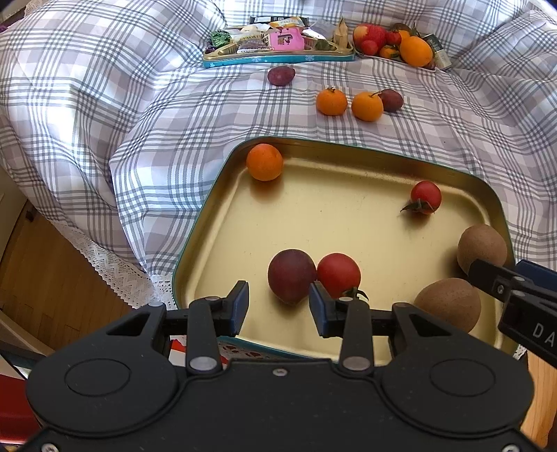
- the checked cloth at x=104, y=104 camera range: 31.2 cm
- the point at x=467, y=231 camera range: 20.6 cm
- the red tomato at x=338, y=275 camera range: 19.1 cm
- the point at x=360, y=331 camera range: 7.7 cm
- the point at x=287, y=171 camera range: 27.7 cm
- the point at x=449, y=37 camera range: 40.3 cm
